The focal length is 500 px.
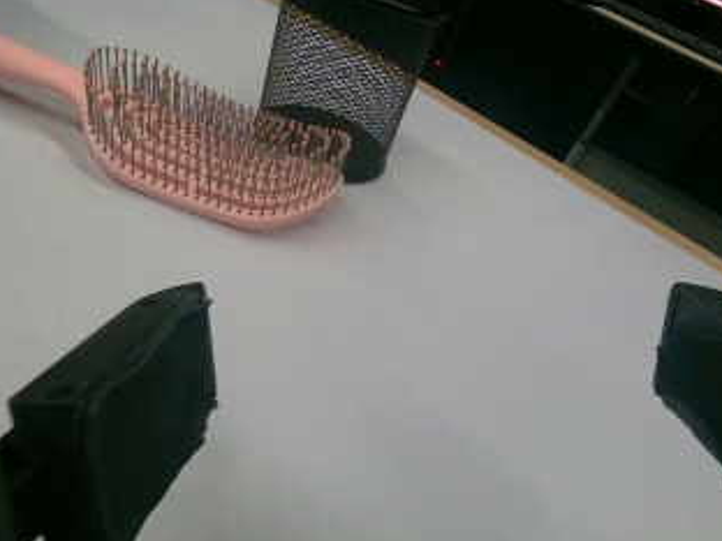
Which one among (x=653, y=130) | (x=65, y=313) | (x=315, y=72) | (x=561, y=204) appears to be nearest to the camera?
(x=65, y=313)

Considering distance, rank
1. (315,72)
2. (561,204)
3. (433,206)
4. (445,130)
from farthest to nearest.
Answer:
(445,130)
(561,204)
(433,206)
(315,72)

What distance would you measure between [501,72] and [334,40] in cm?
161.0

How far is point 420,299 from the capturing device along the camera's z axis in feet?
0.763

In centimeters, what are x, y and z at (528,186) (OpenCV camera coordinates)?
(12.9, -6.5, 37.8)

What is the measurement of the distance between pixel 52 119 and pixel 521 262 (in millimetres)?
253

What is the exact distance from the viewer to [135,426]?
0.218 feet

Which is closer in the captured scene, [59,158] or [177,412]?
[177,412]

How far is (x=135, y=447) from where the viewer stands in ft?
0.219

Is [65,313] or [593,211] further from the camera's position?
[593,211]

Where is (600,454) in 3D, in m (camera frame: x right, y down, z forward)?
(0.096, 0.074, 0.195)

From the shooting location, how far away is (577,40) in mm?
1477

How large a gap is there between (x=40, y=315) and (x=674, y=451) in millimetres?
249

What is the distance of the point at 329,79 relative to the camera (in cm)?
26.1

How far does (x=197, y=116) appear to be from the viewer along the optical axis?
0.807ft

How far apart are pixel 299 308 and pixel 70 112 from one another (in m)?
0.161

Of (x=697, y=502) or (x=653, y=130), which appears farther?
(x=653, y=130)

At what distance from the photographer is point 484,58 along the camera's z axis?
5.642 feet

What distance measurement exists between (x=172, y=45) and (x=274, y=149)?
0.178 metres

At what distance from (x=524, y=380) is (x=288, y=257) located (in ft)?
0.381

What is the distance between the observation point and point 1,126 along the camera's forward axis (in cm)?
23.2

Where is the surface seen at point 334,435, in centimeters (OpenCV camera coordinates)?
(-0.8, 5.4, 16.6)

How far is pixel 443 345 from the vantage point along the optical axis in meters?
0.214
